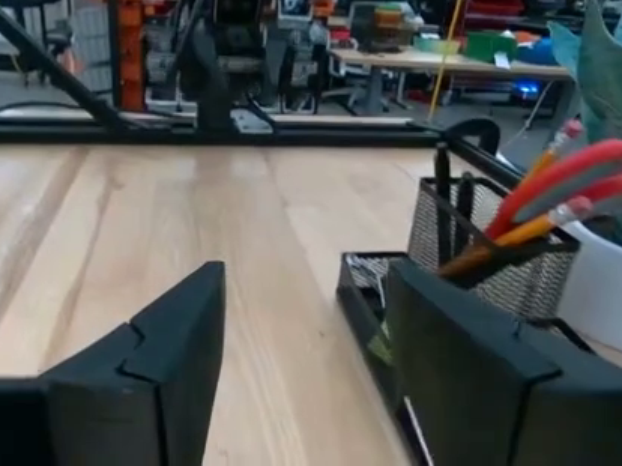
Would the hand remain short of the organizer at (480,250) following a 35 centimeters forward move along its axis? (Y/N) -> N
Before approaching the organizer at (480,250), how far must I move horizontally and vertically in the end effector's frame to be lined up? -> 11.6 centimeters to the right, 6.9 centimeters down
